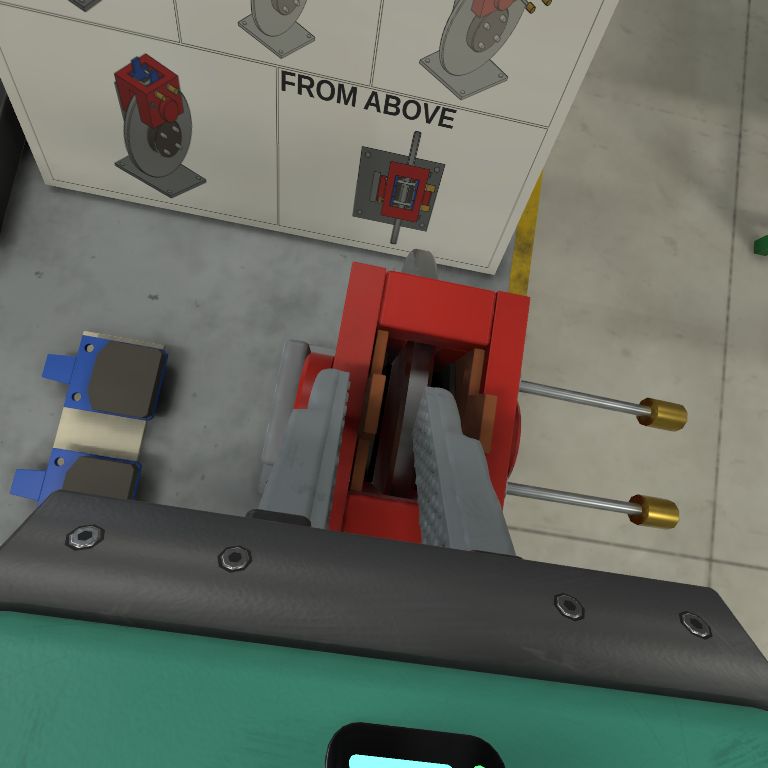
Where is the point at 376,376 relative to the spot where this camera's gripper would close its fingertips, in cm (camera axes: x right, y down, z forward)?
(-0.2, -0.9, -0.6)

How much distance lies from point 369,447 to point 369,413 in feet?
0.146

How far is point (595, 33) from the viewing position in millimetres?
305

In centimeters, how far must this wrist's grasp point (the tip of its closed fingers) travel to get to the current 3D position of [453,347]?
4.9

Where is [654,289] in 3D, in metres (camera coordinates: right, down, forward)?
(0.745, -0.260, 1.310)

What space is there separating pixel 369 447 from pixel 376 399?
4.6cm

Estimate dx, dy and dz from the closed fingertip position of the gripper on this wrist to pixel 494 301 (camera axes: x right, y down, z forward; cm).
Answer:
(4.4, -3.9, 2.3)

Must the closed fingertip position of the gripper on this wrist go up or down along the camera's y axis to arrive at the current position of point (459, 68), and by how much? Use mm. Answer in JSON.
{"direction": "up", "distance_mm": 224}

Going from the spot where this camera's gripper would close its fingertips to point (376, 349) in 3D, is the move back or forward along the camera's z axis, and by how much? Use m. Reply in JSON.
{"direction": "forward", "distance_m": 0.019}

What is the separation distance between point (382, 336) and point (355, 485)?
0.189 ft

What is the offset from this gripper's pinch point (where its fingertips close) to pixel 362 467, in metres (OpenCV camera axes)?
(-0.007, 0.024, 0.013)

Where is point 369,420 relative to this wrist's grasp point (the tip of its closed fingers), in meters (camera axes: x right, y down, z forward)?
(-0.004, 0.005, -0.008)

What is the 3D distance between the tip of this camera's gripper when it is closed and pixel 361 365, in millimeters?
21

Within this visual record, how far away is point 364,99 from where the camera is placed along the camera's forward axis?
34.8 centimetres

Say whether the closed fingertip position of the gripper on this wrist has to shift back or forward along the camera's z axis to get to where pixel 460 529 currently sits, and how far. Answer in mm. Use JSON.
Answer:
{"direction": "back", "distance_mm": 63}

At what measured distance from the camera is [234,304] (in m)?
0.438

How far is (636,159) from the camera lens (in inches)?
53.35

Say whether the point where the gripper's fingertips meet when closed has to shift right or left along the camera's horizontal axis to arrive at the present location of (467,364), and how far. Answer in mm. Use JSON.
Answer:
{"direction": "right", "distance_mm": 35}

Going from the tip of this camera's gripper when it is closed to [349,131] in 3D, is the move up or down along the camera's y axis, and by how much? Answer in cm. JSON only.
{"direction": "up", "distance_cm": 20.2}

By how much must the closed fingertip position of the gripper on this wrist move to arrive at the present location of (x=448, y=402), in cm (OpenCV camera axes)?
(2.1, -0.1, -1.3)
